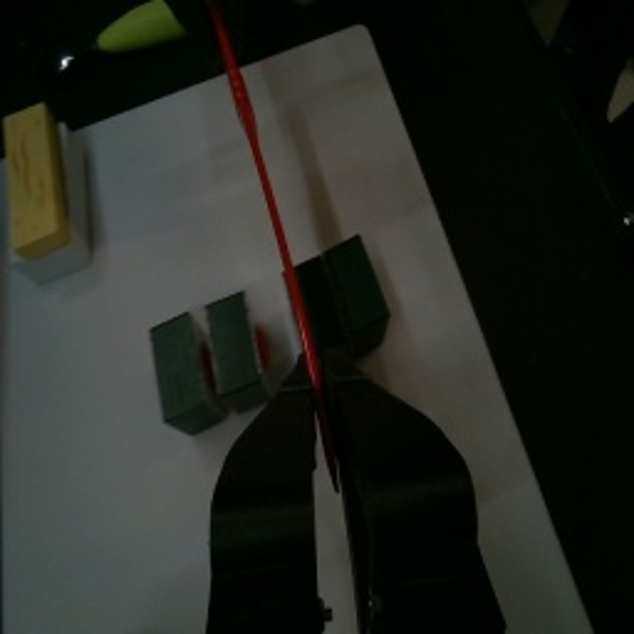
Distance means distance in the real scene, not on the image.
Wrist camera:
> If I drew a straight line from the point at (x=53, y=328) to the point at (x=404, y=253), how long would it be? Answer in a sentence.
distance from the point at (x=53, y=328) to the point at (x=404, y=253) is roughly 8.8 inches
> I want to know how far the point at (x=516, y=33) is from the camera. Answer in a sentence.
From the lens, the point at (x=516, y=33) is about 11.0 inches away.
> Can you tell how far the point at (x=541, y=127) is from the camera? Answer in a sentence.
The point at (x=541, y=127) appears at a camera distance of 10.3 inches.
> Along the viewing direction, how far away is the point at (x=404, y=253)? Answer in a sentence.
The depth of the point at (x=404, y=253) is 9.6 inches.
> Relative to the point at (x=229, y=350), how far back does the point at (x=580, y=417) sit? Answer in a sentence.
The point at (x=580, y=417) is more remote from the camera than the point at (x=229, y=350) by 1.1 inches.
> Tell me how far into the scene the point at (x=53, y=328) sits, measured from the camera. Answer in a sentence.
In this image, the depth of the point at (x=53, y=328) is roughly 9.5 inches.
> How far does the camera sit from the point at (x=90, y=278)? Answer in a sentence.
Looking through the camera, the point at (x=90, y=278) is about 9.8 inches away.
